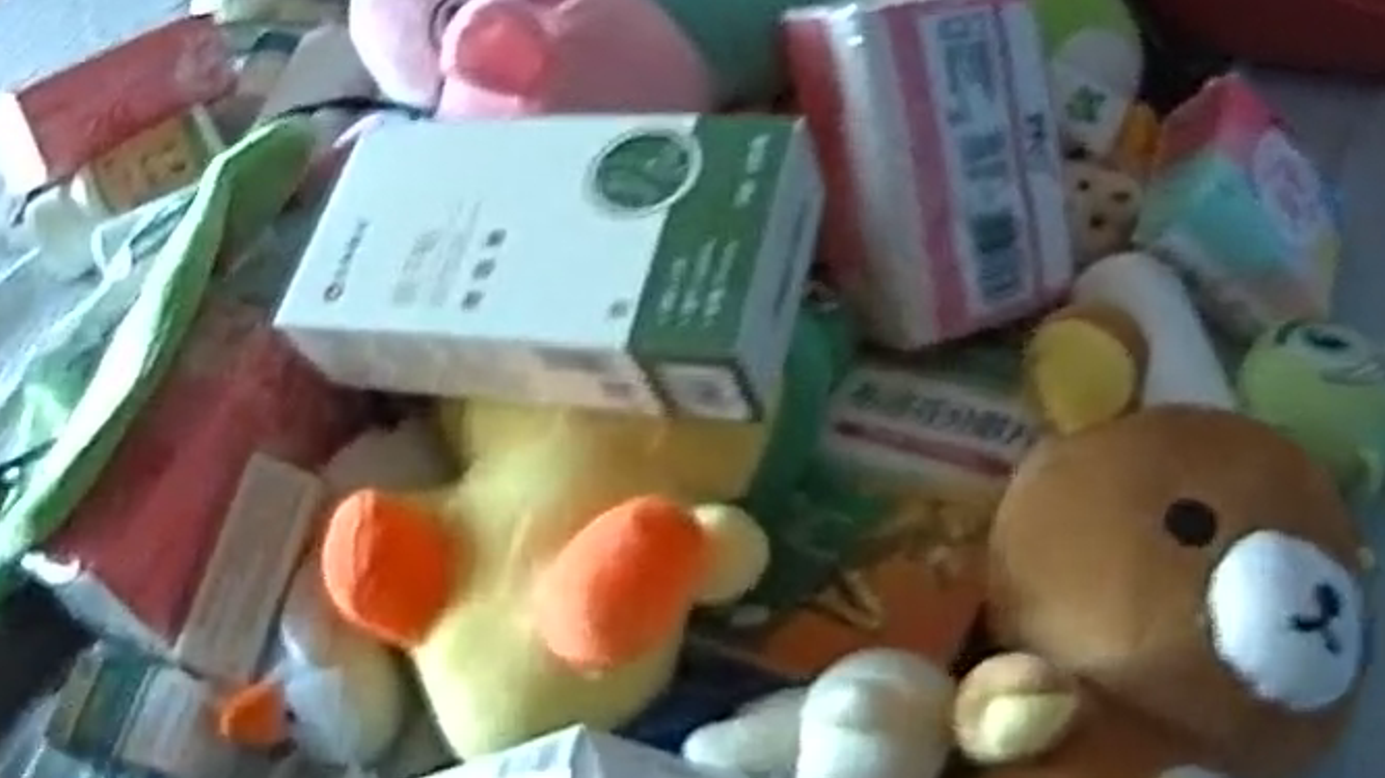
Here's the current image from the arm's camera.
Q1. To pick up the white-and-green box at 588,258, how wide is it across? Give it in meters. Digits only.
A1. 0.083

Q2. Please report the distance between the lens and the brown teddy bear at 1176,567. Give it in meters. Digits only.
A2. 0.296

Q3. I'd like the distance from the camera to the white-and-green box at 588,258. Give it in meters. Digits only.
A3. 0.333

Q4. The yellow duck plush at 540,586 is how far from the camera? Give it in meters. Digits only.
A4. 0.339

